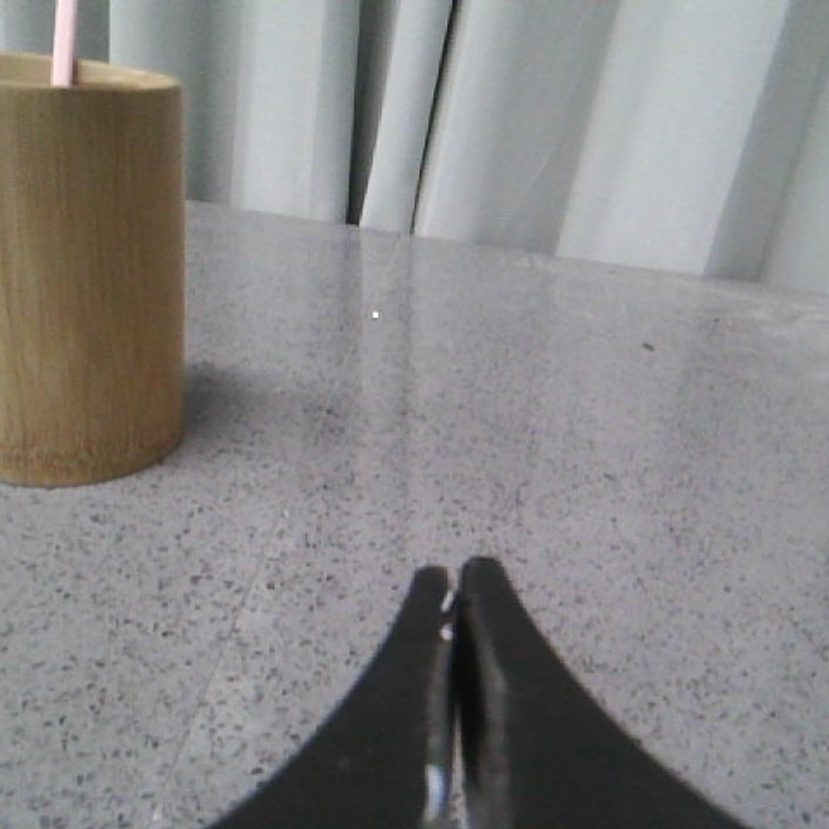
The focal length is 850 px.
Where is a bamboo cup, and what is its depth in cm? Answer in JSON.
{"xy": [49, 197], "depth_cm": 24.6}
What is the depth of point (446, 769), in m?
0.071
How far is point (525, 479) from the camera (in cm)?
33.8
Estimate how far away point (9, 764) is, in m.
0.189
